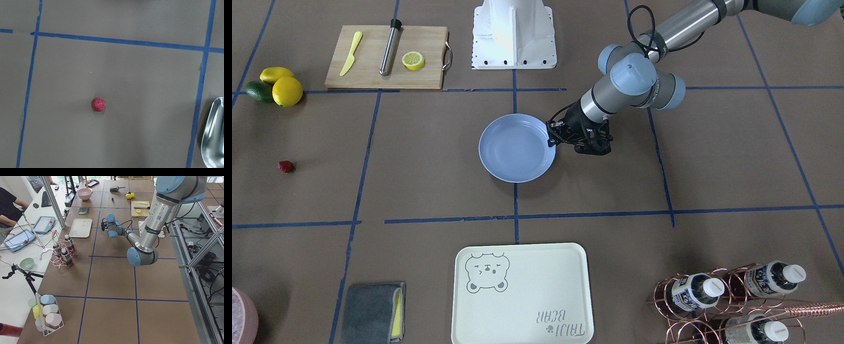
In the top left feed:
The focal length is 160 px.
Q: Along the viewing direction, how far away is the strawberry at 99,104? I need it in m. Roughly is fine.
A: 0.35 m
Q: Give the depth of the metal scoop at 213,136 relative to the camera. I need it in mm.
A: 319 mm
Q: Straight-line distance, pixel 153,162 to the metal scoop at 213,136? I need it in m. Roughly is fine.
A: 0.13 m
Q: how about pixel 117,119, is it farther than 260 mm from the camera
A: yes
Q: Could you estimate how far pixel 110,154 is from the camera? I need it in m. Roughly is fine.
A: 0.37 m
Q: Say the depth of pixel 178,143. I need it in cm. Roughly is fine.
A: 34 cm
